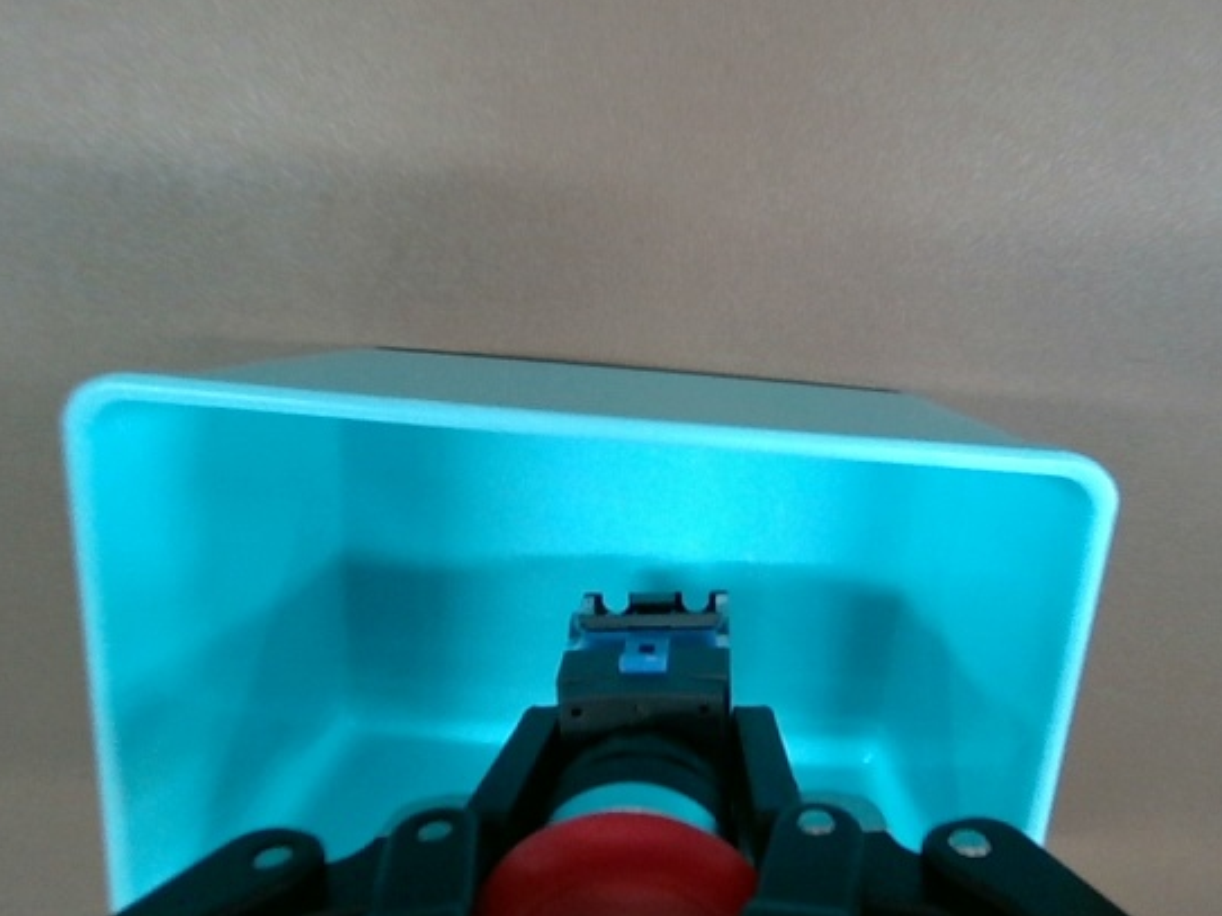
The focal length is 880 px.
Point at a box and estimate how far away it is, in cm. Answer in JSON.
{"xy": [340, 550], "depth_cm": 19.1}
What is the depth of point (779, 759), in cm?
13.8
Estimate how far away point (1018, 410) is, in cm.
18.7
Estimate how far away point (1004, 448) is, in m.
0.117
